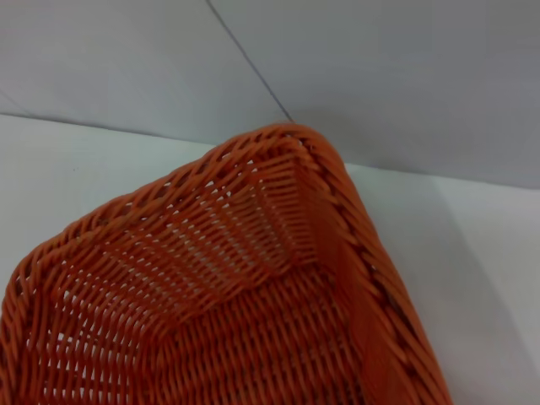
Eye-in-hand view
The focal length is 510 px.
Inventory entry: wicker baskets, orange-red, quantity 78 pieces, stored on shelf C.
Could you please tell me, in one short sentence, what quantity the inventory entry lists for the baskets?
The entry lists a quantity of 78 pieces.

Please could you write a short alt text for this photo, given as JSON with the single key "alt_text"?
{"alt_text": "An orange-red wicker basket on a white surface in front of a pale upright backdrop."}

What's the depth to the basket at (x=254, y=279)? [mm] No need to be exact.
324

What's the camera's distance to point (x=116, y=333)? [mm] No need to be exact.
314

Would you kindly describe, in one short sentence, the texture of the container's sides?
The sides have a woven, wicker-like texture with small gaps between the strands.

Depth order question: does point (x=146, y=305) come after point (x=92, y=191) going away from the camera? (yes/no)
no

camera to point (x=426, y=46) distance pls
[mm] No need to be exact.
206

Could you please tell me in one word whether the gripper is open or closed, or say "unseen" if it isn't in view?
Unseen

